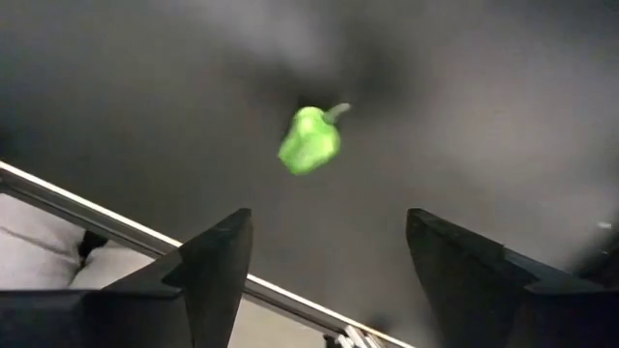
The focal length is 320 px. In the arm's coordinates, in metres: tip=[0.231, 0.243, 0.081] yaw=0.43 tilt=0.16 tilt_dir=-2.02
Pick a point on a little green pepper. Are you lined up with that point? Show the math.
Little green pepper: at (309, 142)
Spot straight below the gripper: (344, 136)
Offset right in the image ≈ -0.017 m
Offset up in the image ≈ 0.006 m
Image right, in the arm's axes = (cos(yaw), sin(yaw)) = (cos(0.43), sin(0.43)) = (0.909, 0.417)
Image up, in the arm's axes = (-sin(yaw), cos(yaw)) = (-0.417, 0.909)
Move = offset right × image right + offset up × image up = -0.017 × (0.909, 0.417) + 0.006 × (-0.417, 0.909) = (-0.018, -0.002) m
Target = tip + move = (0.231, 0.243) + (-0.018, -0.002) = (0.213, 0.241) m
Length of the move = √((-0.018)² + (-0.002)²) = 0.018 m
Lined up (within 0.02 m)? 0.018 < 0.02, so yes
